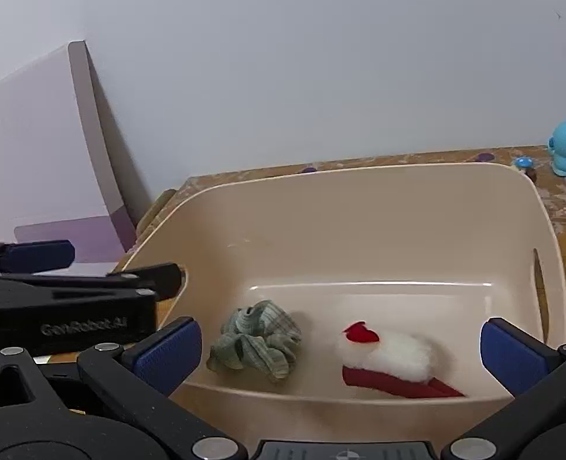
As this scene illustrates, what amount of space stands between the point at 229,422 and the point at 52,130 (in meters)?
0.651

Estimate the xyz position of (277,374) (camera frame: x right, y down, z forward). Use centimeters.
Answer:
(-0.6, 11.3, 33.1)

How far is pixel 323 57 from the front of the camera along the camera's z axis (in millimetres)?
547

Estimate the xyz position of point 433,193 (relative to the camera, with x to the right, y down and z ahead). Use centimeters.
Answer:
(11.8, -2.9, 32.9)

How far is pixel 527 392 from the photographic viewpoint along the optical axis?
0.222ft

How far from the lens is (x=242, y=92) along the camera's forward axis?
2.016 ft

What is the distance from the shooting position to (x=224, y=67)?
59.9 cm

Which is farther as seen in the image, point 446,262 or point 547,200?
point 547,200

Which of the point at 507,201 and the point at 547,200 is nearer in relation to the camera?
the point at 507,201

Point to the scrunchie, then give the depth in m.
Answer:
(257, 338), 0.335 m

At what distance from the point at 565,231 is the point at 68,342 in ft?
1.415

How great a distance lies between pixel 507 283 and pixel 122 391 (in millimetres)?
334

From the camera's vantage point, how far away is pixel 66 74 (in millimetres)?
624

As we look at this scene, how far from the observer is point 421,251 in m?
0.362

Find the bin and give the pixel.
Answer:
[351, 183]

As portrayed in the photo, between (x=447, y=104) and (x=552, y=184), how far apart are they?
0.175m

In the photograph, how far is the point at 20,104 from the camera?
689 mm

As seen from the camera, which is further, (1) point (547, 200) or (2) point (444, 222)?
(1) point (547, 200)

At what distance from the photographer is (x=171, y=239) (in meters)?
0.379
